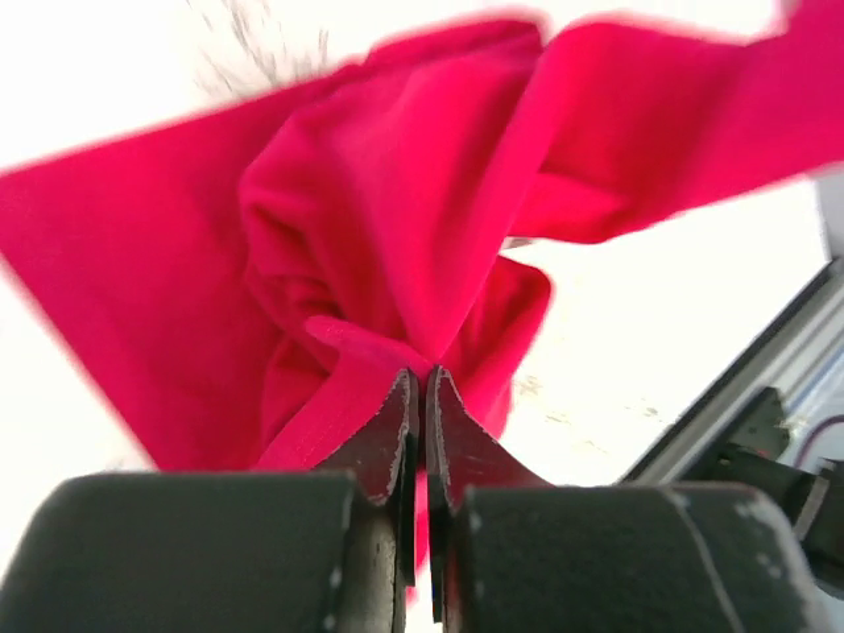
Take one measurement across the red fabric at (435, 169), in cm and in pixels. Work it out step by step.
Actual size ~ 18.8 cm
Edges: (393, 44), (508, 379)
Size in the image = sqrt((508 - 393)**2 + (379 - 44)**2) = 354 px
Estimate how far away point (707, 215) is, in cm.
41.3
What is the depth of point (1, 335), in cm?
20.9
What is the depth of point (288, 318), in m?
0.24
